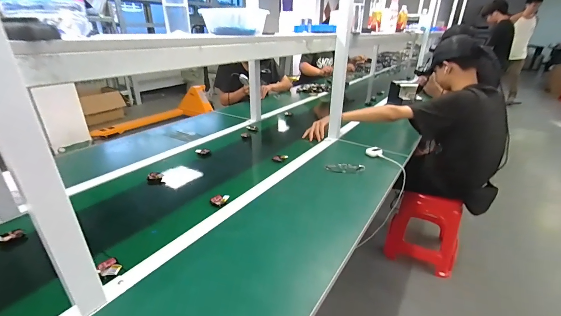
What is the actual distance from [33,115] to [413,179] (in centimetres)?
137.6

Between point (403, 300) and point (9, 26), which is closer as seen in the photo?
point (9, 26)

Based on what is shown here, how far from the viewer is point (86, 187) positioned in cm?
78.2

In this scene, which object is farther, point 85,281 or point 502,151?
point 502,151

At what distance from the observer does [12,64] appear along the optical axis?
0.990 ft

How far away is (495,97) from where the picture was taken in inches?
41.65

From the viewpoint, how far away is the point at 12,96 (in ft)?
1.01

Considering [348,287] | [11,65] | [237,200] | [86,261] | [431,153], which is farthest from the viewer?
[431,153]

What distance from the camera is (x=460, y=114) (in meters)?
1.14

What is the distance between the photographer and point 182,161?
38.15 inches

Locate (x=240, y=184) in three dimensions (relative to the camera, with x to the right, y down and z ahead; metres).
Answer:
(-0.119, 0.079, 0.808)

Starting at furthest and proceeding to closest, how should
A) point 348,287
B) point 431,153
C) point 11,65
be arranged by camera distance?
point 431,153 → point 348,287 → point 11,65

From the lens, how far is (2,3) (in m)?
0.36

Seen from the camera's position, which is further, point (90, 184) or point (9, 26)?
point (90, 184)

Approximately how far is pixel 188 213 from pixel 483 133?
3.840ft

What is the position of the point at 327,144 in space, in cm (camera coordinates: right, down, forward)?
(18.7, -5.5, 107.1)

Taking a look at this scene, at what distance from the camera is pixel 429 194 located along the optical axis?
1279 millimetres

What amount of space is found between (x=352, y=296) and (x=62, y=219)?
0.99m

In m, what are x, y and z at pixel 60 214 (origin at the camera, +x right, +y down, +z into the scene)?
(-0.300, 0.077, 0.369)

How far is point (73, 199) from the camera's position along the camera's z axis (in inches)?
29.55

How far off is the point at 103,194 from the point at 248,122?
68.8 centimetres

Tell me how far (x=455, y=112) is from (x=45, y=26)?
1.31m

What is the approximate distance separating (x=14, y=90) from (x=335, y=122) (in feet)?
3.16
